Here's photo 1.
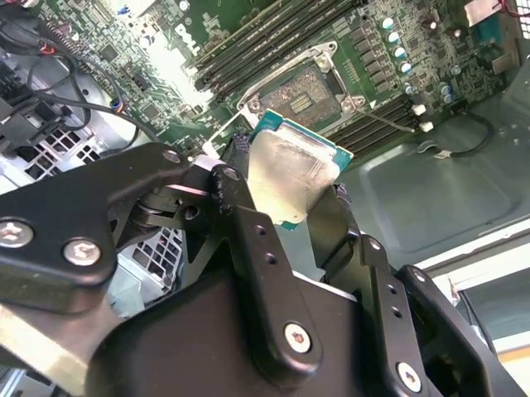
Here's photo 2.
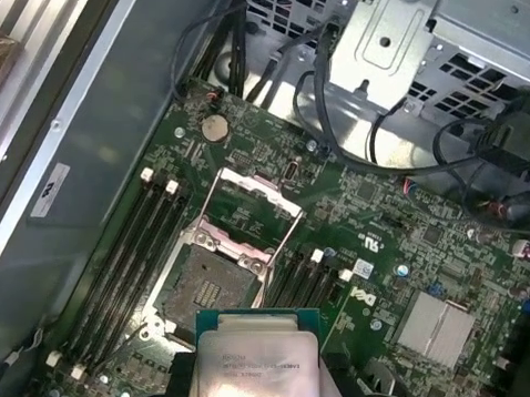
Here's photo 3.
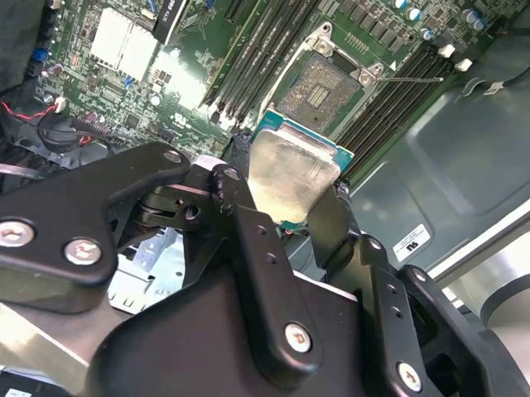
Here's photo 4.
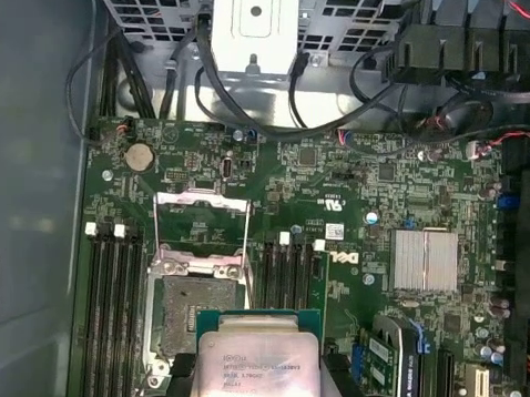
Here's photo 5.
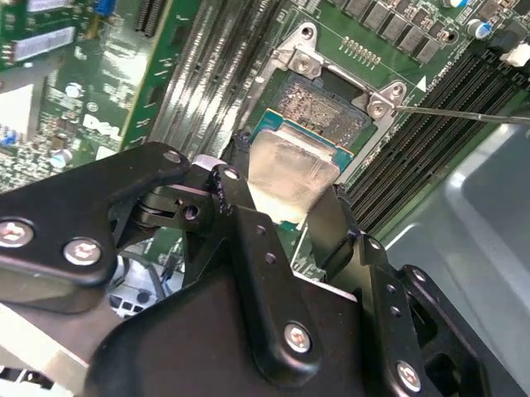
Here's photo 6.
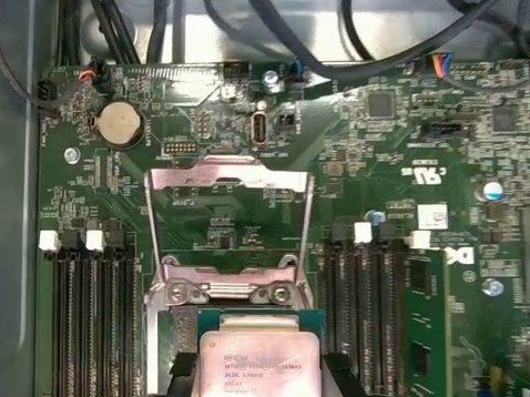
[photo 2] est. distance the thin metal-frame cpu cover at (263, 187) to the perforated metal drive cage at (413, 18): 13cm.
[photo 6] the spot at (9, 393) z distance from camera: 18cm.
